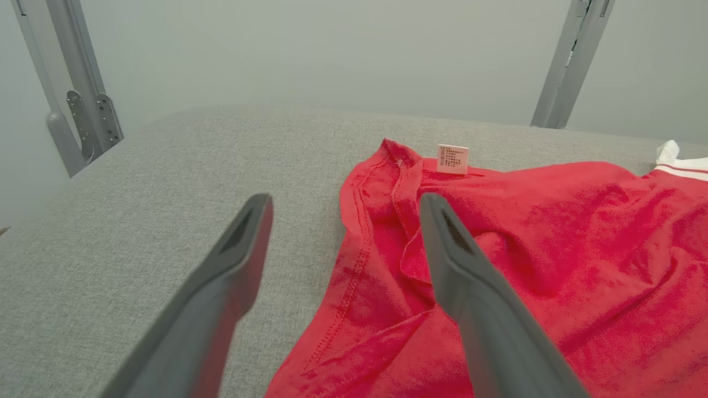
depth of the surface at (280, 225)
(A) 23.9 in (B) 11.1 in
B
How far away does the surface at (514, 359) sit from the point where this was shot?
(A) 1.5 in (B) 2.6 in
B
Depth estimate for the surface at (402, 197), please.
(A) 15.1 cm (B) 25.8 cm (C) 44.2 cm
B
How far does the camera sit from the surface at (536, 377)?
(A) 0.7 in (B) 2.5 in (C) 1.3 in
B
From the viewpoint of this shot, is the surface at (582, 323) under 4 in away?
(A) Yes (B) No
B
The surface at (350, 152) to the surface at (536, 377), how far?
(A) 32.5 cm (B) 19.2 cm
A
